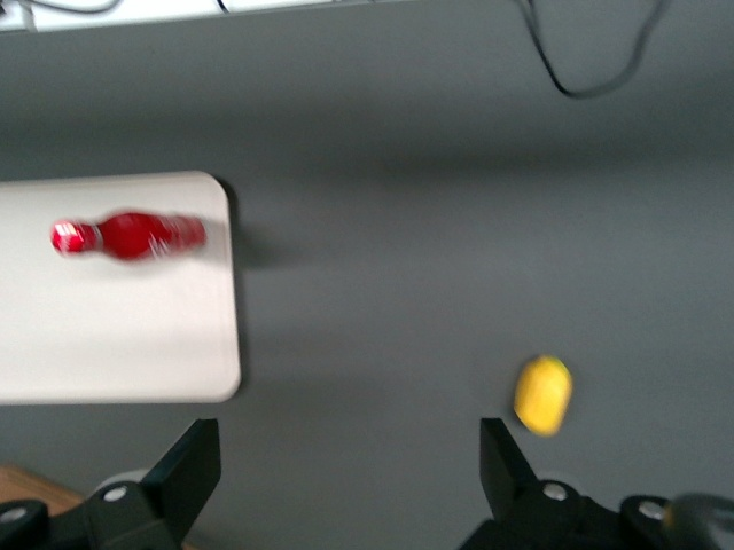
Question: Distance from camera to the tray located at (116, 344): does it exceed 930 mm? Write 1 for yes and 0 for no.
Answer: 0

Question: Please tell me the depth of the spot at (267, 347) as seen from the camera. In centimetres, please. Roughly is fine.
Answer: 52 cm

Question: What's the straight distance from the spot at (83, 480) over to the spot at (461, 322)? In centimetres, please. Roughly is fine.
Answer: 51 cm

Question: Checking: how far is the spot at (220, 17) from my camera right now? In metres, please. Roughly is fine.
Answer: 0.49 m

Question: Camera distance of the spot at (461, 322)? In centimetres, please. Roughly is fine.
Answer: 51 cm

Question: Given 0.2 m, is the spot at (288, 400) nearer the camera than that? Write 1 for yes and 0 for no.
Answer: 0

